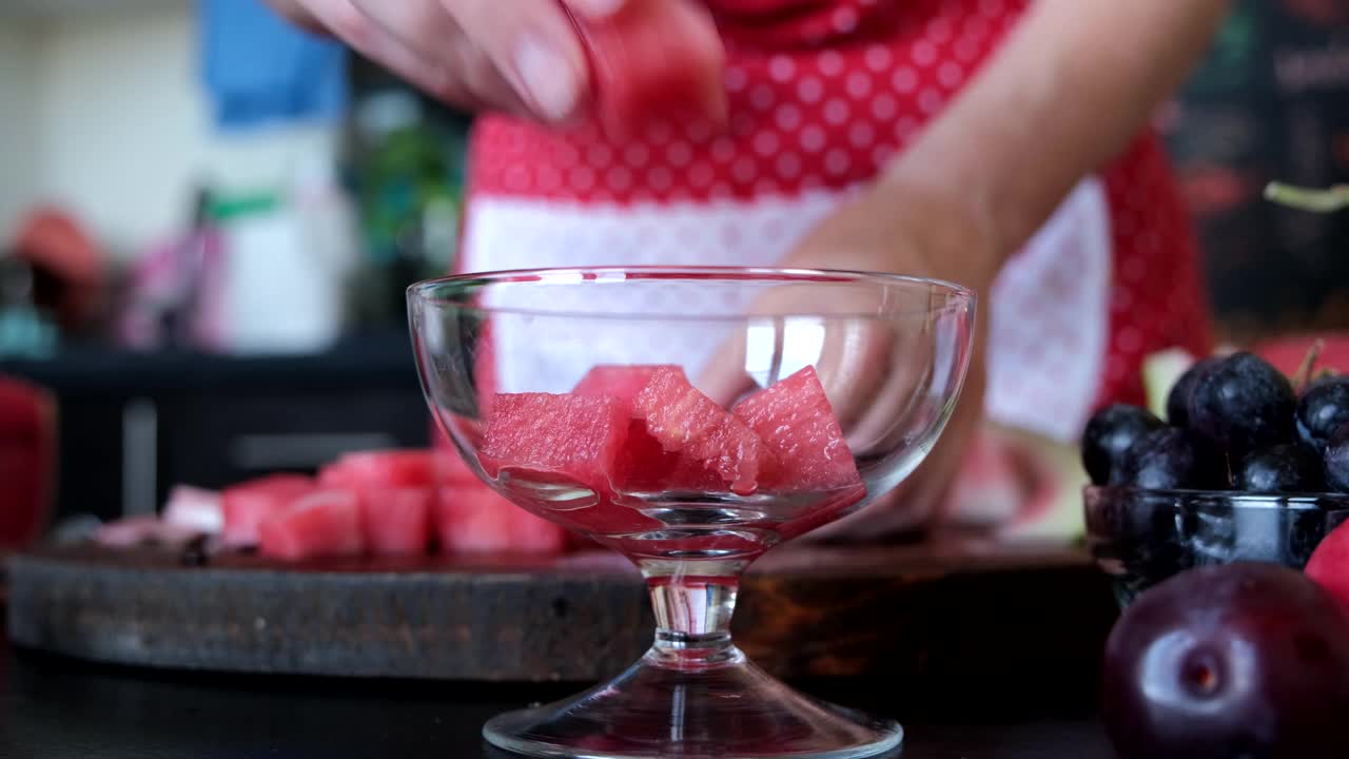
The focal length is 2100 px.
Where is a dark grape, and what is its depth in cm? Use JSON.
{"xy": [1171, 462], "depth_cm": 41.1}
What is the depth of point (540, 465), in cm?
39.0
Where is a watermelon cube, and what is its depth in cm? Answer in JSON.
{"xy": [554, 438], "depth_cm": 38.7}
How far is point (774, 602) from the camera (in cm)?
47.0
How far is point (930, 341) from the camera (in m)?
0.415
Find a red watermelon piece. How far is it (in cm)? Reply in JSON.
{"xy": [640, 441], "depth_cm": 38.6}
